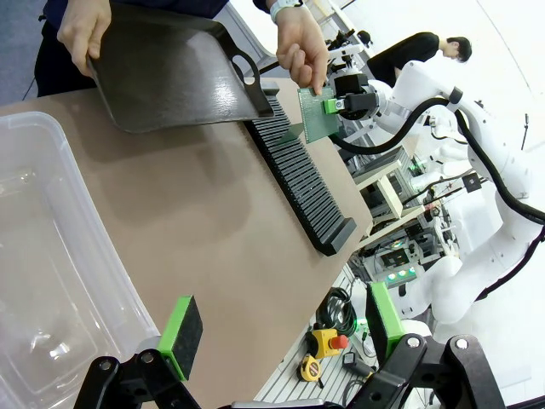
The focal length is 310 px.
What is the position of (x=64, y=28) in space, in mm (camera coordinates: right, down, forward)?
(-297, -258, 314)

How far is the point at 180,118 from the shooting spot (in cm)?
48.0

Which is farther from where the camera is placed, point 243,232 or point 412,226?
point 412,226

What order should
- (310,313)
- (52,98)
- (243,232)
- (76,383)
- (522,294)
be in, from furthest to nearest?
(522,294) → (310,313) → (243,232) → (52,98) → (76,383)

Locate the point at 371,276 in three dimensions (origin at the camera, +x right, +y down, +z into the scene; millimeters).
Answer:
(1084, 734, 3199)

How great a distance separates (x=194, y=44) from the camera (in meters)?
0.586

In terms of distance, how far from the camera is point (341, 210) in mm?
948

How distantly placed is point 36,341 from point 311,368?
2.141 ft

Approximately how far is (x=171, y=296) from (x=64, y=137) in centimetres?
26.8

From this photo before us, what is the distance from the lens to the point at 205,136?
0.616 meters

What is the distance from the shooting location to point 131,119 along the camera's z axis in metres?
0.405

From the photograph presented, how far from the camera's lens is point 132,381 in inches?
3.39

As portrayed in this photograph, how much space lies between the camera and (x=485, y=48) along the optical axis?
8.712ft

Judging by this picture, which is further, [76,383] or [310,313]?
[310,313]

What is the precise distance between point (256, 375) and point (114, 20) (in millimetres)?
676

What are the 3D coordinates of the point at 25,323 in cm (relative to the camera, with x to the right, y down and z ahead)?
(-28.8, 13.3, 25.9)

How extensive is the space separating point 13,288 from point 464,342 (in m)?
0.415

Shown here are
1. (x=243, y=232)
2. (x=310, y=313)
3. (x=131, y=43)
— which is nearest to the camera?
(x=131, y=43)

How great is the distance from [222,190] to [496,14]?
4009mm

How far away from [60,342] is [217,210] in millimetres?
357

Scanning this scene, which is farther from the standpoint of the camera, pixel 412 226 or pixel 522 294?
pixel 412 226

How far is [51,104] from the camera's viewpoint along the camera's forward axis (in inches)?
14.74

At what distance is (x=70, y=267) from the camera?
33.0 cm
